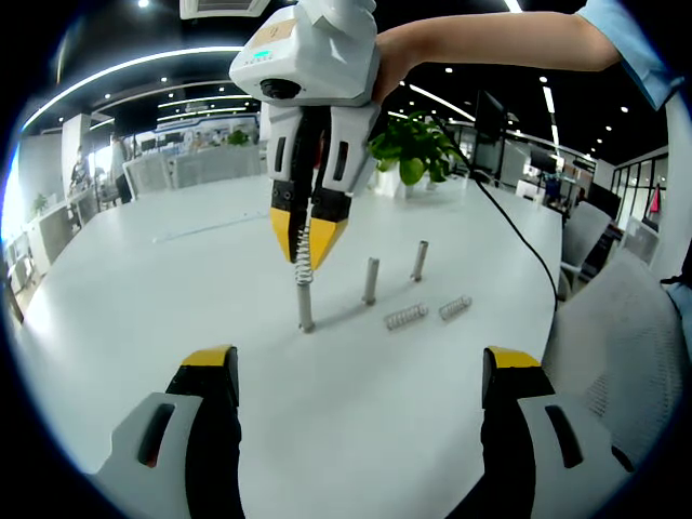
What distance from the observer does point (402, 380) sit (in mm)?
174

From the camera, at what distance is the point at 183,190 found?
0.742 m

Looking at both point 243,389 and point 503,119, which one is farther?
point 503,119

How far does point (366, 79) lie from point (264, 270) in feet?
0.902

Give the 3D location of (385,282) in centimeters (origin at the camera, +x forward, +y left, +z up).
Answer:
(30.6, -4.0, -4.2)

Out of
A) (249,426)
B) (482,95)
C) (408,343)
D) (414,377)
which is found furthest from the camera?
(482,95)

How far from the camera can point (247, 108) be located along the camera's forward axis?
4.451 meters

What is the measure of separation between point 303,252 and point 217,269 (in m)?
0.202

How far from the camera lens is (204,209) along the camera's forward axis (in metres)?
0.531

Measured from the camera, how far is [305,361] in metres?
0.185

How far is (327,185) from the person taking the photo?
0.480ft

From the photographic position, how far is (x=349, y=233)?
1.460ft

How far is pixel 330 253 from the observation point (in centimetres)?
36.6

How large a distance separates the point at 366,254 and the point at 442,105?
19.943 ft

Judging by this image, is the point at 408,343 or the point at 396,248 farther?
the point at 396,248

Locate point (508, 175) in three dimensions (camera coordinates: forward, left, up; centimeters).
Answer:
(480.3, -402.2, 200.3)

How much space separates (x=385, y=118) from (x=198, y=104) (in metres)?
6.347
